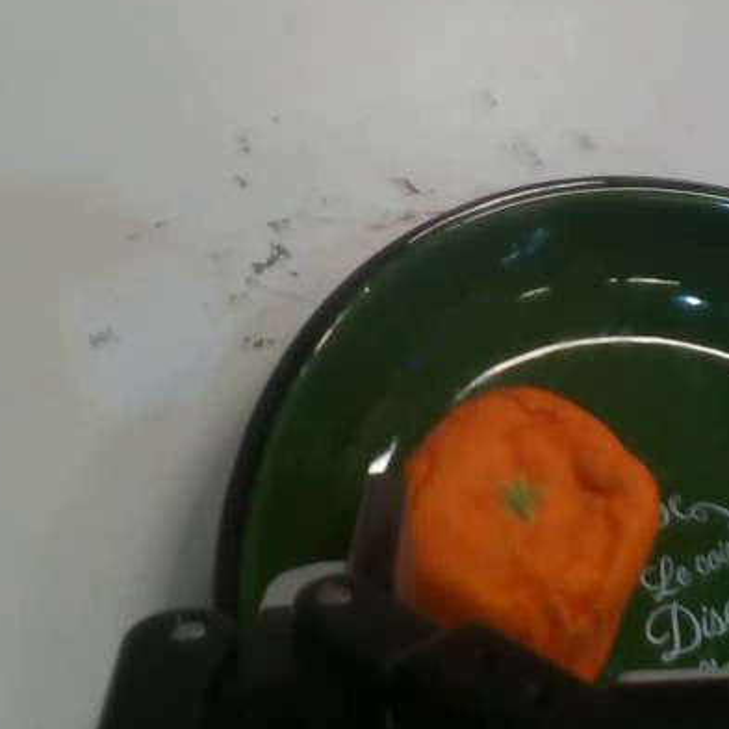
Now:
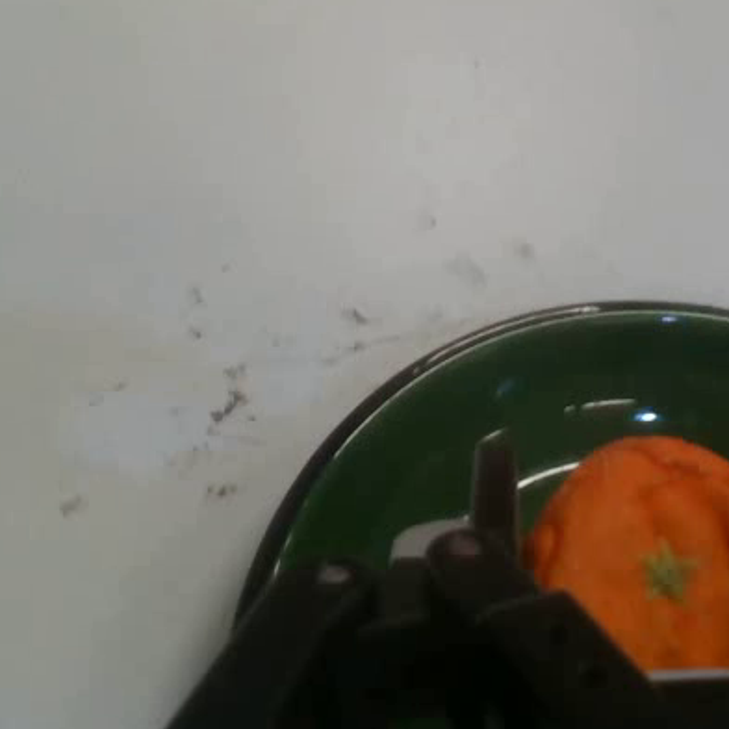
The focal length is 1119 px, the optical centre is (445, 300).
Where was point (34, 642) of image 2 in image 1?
[51, 468]
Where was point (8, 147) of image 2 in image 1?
out of view
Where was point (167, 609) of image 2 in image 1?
[193, 452]
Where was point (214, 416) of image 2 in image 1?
[255, 267]
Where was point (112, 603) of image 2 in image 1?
[136, 439]
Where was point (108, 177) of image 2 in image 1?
[160, 12]
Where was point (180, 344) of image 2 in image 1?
[224, 190]
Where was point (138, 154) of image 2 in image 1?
out of view
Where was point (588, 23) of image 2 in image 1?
out of view
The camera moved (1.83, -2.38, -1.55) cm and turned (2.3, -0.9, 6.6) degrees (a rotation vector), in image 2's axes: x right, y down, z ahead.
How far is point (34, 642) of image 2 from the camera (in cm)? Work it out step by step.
Match in image 1: (51, 468)
Lens distortion: small
Without the rotation = (51, 468) rotated by (-2.3, 0.9, -6.6) degrees = (92, 557)
Shift in y = 557 - 642 = -85 px
Pixels from centre = 557 - 300 = 257 px
Depth = (focal length * move down - pixels from centre * move ahead) / shift = (1119 * (-2.38) - 257 * (-1.55)) / (-85) = (-2663.22 - (-398.35)) / (-85) = -2264.87 / (-85) = 26.6 cm
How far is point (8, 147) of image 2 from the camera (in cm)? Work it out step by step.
Match in image 1: out of view, so can't triangulate
Depth by eye ≈ 36.5 cm
